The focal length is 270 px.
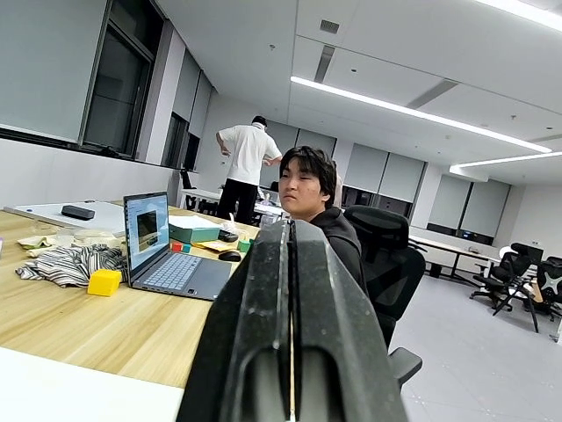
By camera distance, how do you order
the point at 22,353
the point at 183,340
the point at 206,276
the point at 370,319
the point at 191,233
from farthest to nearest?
the point at 191,233
the point at 206,276
the point at 183,340
the point at 22,353
the point at 370,319

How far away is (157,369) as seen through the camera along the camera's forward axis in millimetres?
441

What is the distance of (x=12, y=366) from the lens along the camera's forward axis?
1.195 ft

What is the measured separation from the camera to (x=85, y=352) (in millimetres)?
436

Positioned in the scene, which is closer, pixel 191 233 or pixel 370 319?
pixel 370 319

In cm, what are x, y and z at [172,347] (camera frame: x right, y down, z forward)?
(-21.5, 24.2, 50.2)

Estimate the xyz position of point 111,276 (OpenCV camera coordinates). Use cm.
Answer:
(-40.8, 13.3, 62.0)

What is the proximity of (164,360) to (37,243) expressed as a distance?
1.937ft

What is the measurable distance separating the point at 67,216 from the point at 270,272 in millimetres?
1362

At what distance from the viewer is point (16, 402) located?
0.319 meters

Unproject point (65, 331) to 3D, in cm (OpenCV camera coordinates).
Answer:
(-38.9, 19.8, 46.7)

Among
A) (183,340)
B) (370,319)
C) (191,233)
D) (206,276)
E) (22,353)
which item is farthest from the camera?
(191,233)

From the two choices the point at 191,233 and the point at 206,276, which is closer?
the point at 206,276

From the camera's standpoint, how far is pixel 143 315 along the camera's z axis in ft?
1.887

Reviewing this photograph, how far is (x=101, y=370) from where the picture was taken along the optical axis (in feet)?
1.345

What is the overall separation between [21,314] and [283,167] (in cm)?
81.4

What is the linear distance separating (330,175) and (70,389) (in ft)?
2.907

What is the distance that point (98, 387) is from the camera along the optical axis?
374mm

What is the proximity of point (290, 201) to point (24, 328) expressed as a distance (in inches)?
30.05

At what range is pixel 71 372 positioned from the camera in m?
0.384

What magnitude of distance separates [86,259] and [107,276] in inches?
5.42

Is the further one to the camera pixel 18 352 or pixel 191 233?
pixel 191 233

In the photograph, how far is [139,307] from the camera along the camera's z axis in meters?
0.596
